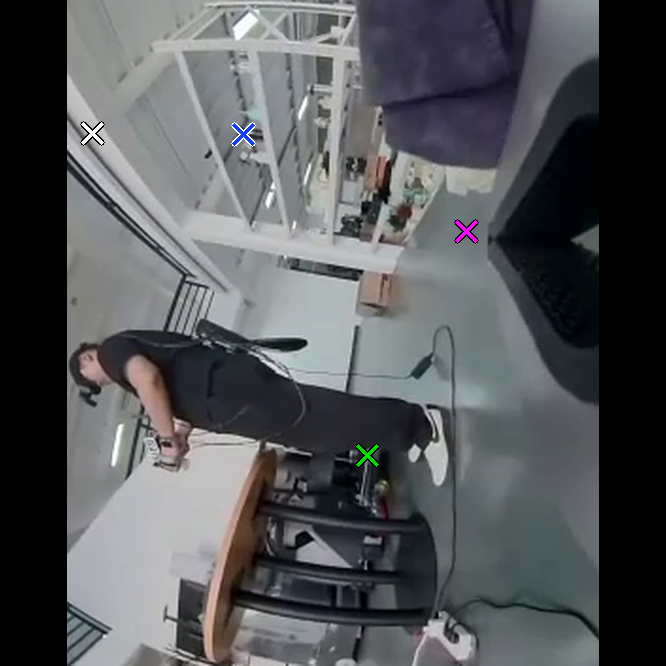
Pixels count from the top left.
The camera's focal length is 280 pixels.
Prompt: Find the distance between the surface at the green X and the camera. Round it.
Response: 1.8 meters

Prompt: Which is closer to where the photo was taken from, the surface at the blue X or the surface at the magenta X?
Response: the surface at the magenta X

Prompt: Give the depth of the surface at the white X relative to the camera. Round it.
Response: 1.4 meters

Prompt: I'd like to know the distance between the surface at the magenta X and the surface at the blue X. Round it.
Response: 1.5 meters

